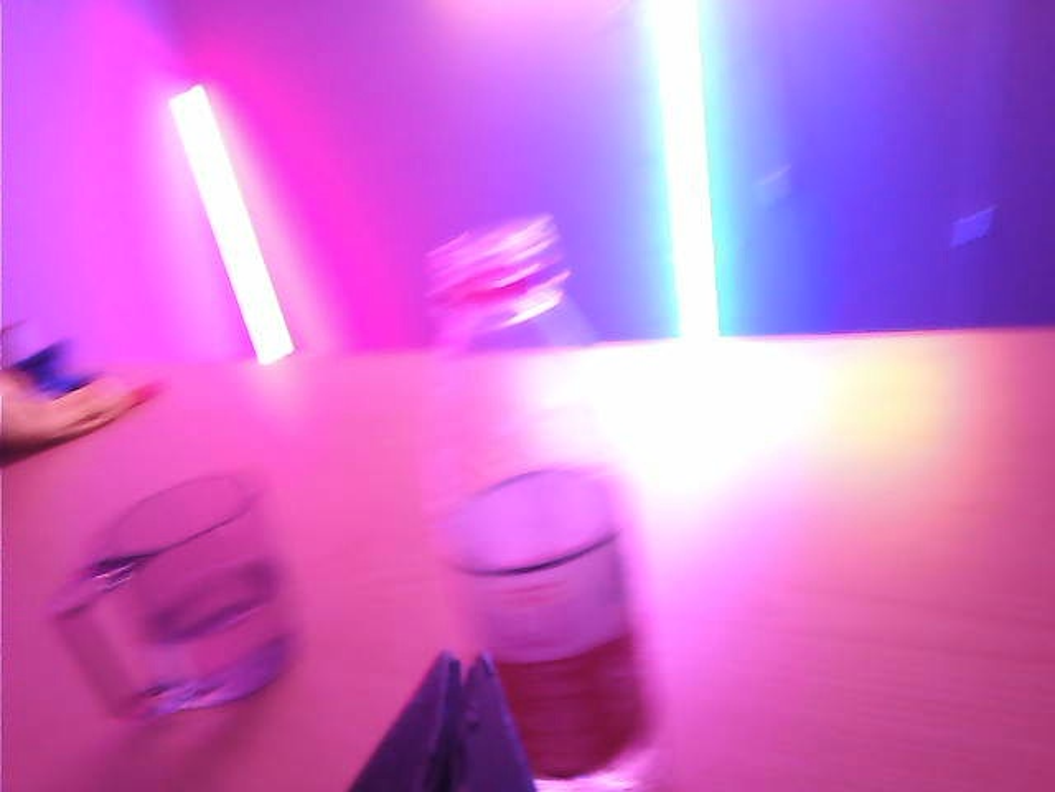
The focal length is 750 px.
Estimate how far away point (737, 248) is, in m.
1.845
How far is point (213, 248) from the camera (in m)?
2.422
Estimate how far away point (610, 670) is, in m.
0.257
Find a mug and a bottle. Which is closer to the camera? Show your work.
Mug: pixel (177, 598), depth: about 36.4 cm
Bottle: pixel (528, 528), depth: about 23.4 cm
Depths: 23.4 < 36.4
Answer: bottle
